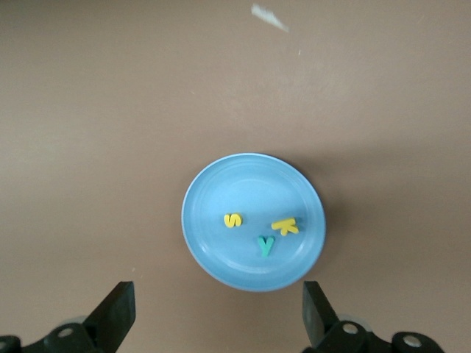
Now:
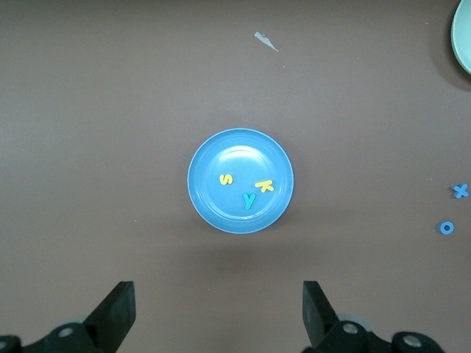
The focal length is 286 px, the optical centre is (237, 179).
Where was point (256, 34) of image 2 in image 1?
[254, 8]
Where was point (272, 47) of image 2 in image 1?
[279, 26]
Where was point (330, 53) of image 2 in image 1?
[371, 20]
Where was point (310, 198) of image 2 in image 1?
[352, 238]
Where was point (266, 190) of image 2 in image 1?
[288, 232]
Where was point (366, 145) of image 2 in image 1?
[439, 157]
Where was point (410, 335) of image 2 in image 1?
on the gripper
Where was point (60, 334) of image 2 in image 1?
on the gripper
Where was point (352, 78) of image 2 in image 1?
[410, 55]
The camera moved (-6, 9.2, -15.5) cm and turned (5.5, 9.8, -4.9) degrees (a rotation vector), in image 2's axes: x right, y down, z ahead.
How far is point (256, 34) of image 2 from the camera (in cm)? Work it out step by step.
Match in image 1: (254, 8)
Lens distortion: small
With the camera's turn undone = (254, 8) rotated by (-5.5, -9.8, 4.9) degrees = (218, 43)
Shift in x = 218 − 256 = -38 px
Pixels from centre = 218 − 237 = -19 px
Depth = (focal length × move right − pixels from centre × move ahead) / shift = (286 × (-6) − (-19) × (-15.5)) / (-38) = (-1716 − 294.5) / (-38) = -2010.5 / (-38) = 52.9 cm
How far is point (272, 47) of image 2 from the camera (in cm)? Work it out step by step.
Match in image 1: (279, 26)
Lens distortion: small
With the camera's turn undone = (279, 26) rotated by (-5.5, -9.8, 4.9) degrees = (240, 63)
Shift in x = 240 − 272 = -32 px
Pixels from centre = 240 − 237 = 3 px
Depth = (focal length × move right − pixels from centre × move ahead) / shift = (286 × (-6) − 3 × (-15.5)) / (-32) = (-1716 − (-46.5)) / (-32) = -1669.5 / (-32) = 52.2 cm
